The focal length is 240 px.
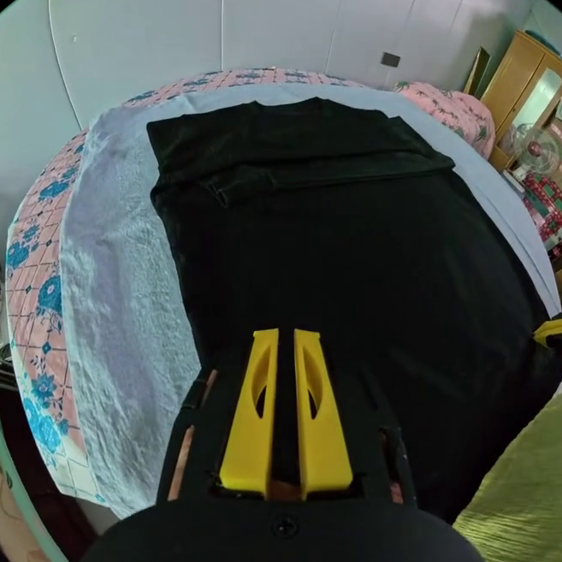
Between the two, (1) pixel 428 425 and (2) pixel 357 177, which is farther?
(2) pixel 357 177

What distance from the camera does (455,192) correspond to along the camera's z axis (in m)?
0.570

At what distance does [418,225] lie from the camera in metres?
0.464

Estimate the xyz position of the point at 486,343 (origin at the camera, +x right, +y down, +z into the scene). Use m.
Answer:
(0.379, 0.091, 0.339)

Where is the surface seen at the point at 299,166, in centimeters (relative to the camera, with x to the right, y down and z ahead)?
(3.8, -24.2, 49.0)

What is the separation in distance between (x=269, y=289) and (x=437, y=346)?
0.278 meters

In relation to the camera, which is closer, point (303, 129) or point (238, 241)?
point (238, 241)

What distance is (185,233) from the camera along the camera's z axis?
15.08 inches

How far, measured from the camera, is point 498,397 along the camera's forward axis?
11.38 inches

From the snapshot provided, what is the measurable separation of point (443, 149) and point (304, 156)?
0.618 m

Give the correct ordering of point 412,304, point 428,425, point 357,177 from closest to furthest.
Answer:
point 428,425
point 412,304
point 357,177

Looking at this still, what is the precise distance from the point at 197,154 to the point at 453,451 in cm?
71.7

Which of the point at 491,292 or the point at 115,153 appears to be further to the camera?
the point at 115,153

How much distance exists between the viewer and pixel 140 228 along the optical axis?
39.8 cm

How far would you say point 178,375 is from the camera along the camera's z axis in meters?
0.279

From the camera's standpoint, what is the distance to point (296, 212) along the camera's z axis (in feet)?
1.413

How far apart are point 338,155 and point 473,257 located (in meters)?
0.378

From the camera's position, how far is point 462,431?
25.9 centimetres

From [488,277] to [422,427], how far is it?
377mm

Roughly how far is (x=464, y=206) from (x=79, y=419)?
914 millimetres

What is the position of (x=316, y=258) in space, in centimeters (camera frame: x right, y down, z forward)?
(5.5, -3.6, 38.3)

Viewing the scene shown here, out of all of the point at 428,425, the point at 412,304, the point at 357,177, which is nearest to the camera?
the point at 428,425

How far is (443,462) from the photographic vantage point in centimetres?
23.4
